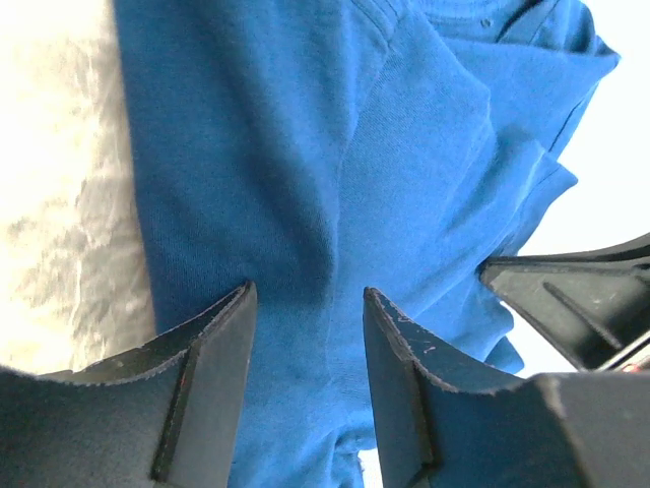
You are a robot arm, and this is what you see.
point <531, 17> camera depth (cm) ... 17.8
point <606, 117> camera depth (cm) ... 30.6
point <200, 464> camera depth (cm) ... 8.8
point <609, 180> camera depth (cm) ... 36.1
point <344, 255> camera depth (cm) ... 15.9
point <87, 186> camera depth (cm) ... 10.6
